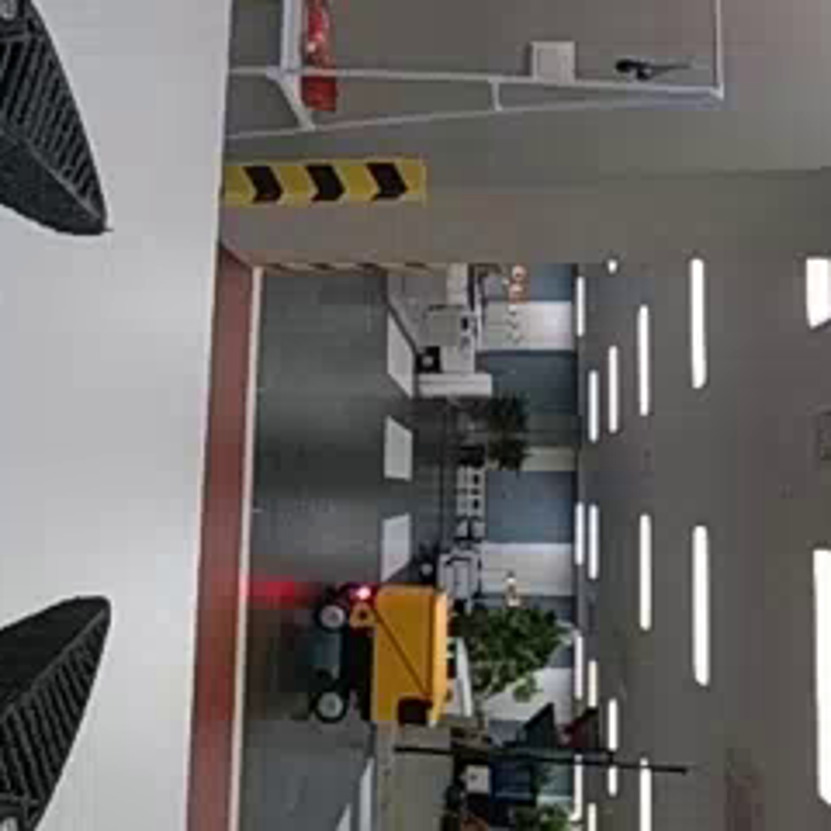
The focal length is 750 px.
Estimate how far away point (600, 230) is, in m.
2.53
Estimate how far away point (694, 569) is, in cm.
653.3
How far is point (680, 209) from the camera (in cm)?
233.3
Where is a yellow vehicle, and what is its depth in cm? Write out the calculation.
Location: (389, 618)
Endpoints: (380, 586), (380, 721)
Span in the image = 721 - 586 = 135 px
True span ≈ 73.5 cm
Distance = focal length · true span / span in the image = 750 · 73.5 / 135 = 408.3 cm
